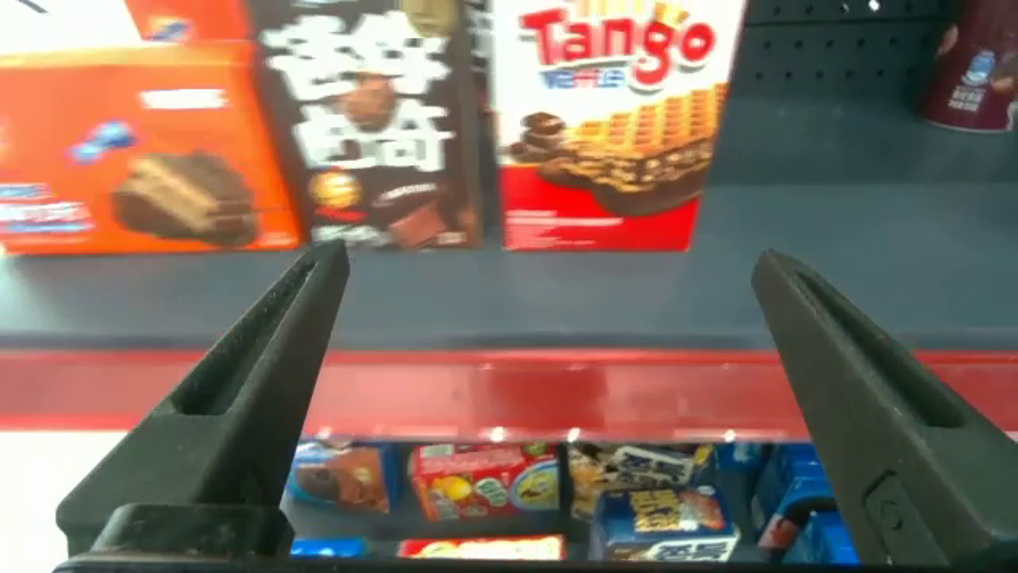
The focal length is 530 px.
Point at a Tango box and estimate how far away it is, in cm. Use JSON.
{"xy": [613, 118], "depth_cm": 23.0}
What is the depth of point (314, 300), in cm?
10.3
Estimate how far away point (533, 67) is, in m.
0.22
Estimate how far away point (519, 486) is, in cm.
55.0
